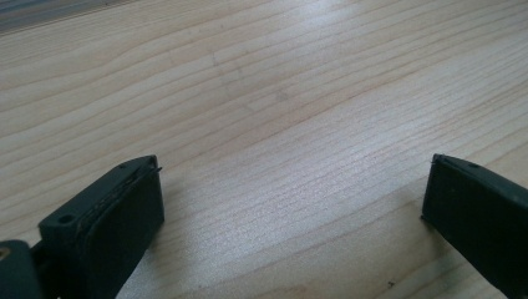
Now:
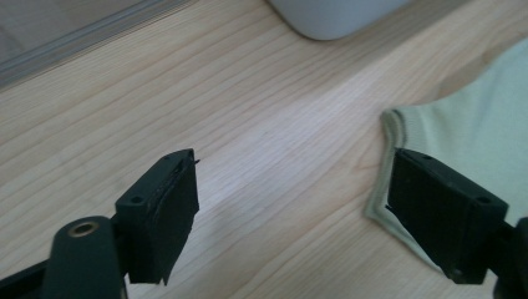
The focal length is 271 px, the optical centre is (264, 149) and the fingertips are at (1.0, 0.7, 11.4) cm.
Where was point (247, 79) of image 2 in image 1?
[430, 12]
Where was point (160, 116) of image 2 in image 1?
[328, 34]
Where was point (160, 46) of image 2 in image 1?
out of view
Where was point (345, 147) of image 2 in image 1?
out of view
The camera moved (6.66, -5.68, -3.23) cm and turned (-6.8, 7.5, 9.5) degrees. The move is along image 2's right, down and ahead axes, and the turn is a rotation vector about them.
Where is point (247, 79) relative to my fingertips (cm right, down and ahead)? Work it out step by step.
Match in image 1: (430, 12)
Lens distortion: small
Corrected for the turn = (430, 12) rotated by (6.8, -7.5, -9.5) degrees = (368, -44)
Parallax in y = -44 - 79 = -123 px
Pixels from centre = -44 - 149 = -193 px
Depth = (focal length * move down - pixels from centre * move ahead) / parallax = (271 * (-5.68) - (-193) * (-3.23)) / (-123) = (-1539.28 - 623.39) / (-123) = -2162.67 / (-123) = 17.6 cm
Right of the camera = (x - centre x) * depth / focal length = (247 - 264) * 17.6 / 271 = -1.1 cm
Down from the camera = (y - centre y) * depth / focal length = (79 - 149) * 17.6 / 271 = -4.5 cm
From the fingertips = (right, down, depth) - fingertips = (-1.1, -4.5, 17.6) - (1.0, 0.7, 11.4) = (-2.1, -5.2, 6.2) cm
Would closing now pinch that exact spot? no
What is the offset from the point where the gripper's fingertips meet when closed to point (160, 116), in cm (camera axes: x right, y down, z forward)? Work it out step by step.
Match in image 1: (328, 34)
Lens distortion: small
Corrected for the turn = (328, 34) rotated by (6.8, -7.5, -9.5) degrees = (271, -10)
Parallax in y = -10 - 116 = -126 px
Pixels from centre = -10 - 149 = -159 px
Depth = (focal length * move down - pixels from centre * move ahead) / parallax = (271 * (-5.68) - (-159) * (-3.23)) / (-126) = (-1539.28 - 513.57) / (-126) = -2052.85 / (-126) = 16.3 cm
Right of the camera = (x - centre x) * depth / focal length = (160 - 264) * 16.3 / 271 = -6.3 cm
Down from the camera = (y - centre y) * depth / focal length = (116 - 149) * 16.3 / 271 = -2.0 cm
From the fingertips = (right, down, depth) - fingertips = (-6.3, -2.0, 16.3) - (1.0, 0.7, 11.4) = (-7.3, -2.7, 4.9) cm
Would closing now pinch that exact spot? no
